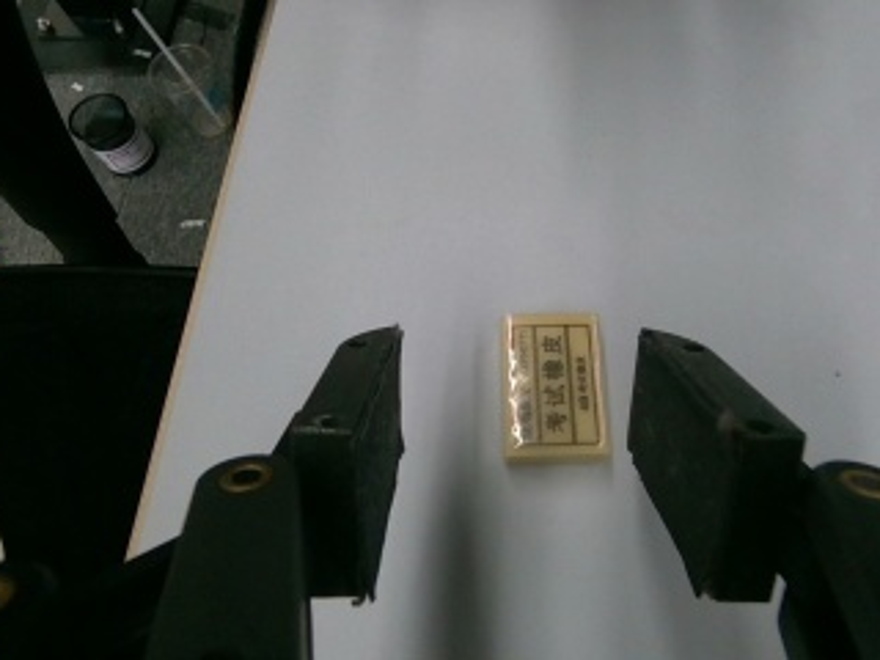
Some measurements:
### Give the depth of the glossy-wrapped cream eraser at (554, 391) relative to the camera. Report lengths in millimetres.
132 mm

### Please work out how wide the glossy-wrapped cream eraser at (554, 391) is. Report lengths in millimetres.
21 mm

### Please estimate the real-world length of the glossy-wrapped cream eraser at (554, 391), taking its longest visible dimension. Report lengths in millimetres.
32 mm

